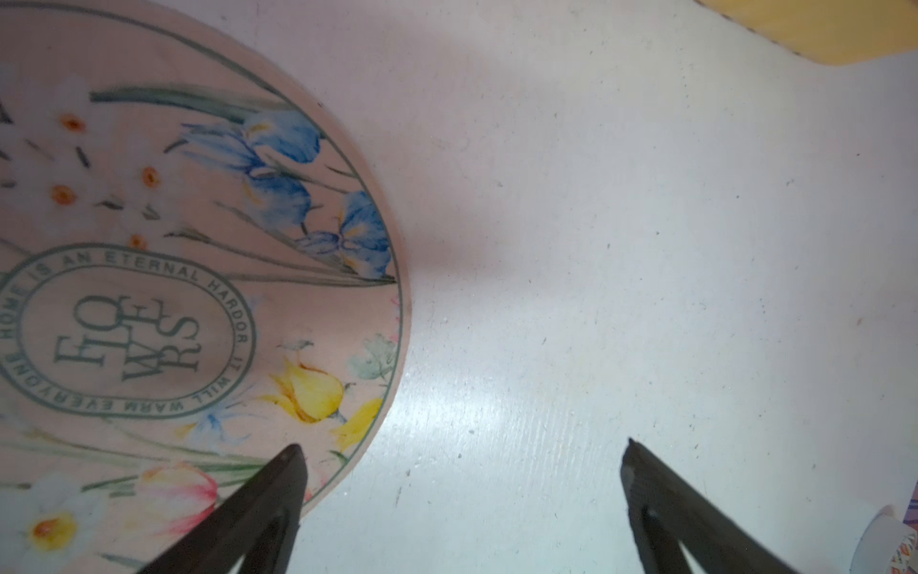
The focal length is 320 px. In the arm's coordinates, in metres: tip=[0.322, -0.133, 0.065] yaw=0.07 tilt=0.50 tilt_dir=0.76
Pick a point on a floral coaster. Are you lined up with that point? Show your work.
Floral coaster: at (205, 288)
Going straight down, the gripper lands at: (414, 387)
Offset right in the image ≈ -0.070 m
Offset up in the image ≈ 0.047 m
Image right, in the arm's axes = (cos(yaw), sin(yaw)) = (cos(0.07), sin(0.07)) = (0.998, 0.070)
Image up, in the arm's axes = (-sin(yaw), cos(yaw)) = (-0.070, 0.998)
Move = offset right × image right + offset up × image up = -0.070 × (0.998, 0.070) + 0.047 × (-0.070, 0.998) = (-0.073, 0.042) m
Target = tip + move = (0.322, -0.133) + (-0.073, 0.042) = (0.249, -0.091) m
Length of the move = √((-0.073)² + 0.042²) = 0.084 m
Lined up (within 0.02 m)? 0.084 ≥ 0.02, so no
